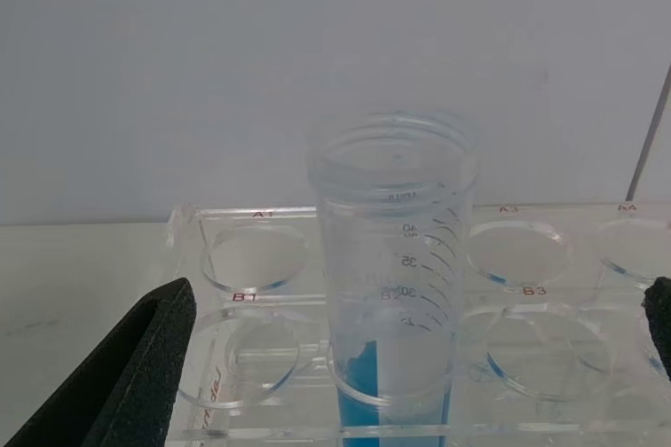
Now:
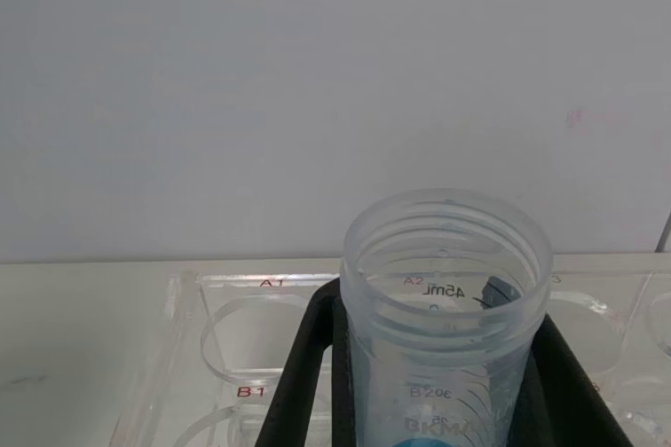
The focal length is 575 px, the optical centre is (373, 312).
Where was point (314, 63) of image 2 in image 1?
[298, 10]
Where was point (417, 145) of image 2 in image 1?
[390, 86]
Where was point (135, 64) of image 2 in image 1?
[138, 11]
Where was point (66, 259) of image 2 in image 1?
[72, 199]
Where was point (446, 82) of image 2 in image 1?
[415, 28]
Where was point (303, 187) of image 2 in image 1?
[289, 127]
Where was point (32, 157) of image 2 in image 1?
[43, 100]
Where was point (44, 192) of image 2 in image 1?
[54, 134]
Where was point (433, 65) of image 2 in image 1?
[403, 11]
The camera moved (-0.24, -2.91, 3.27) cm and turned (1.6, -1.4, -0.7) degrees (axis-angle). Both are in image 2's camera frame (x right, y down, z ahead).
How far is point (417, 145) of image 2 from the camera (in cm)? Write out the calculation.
Same point in image 1: (390, 86)
Lens distortion: small
Without the rotation = (390, 86) rotated by (-1.6, 1.4, 0.7) degrees = (406, 104)
Shift in y = 104 - 145 = -41 px
Pixels from centre = 104 - 312 = -208 px
Depth = (focal length × move down - pixels from centre × move ahead) / shift = (575 × (-2.91) - (-208) × 3.27) / (-41) = (-1673.25 - (-680.16)) / (-41) = -993.09 / (-41) = 24.2 cm
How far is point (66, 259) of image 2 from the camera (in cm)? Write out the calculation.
Same point in image 1: (72, 199)
Lens distortion: small
Without the rotation = (72, 199) rotated by (-1.6, 1.4, 0.7) degrees = (92, 213)
Shift in y = 213 - 259 = -46 px
Pixels from centre = 213 - 312 = -99 px
Depth = (focal length × move down - pixels from centre × move ahead) / shift = (575 × (-2.91) - (-99) × 3.27) / (-46) = (-1673.25 - (-323.73)) / (-46) = -1349.52 / (-46) = 29.3 cm
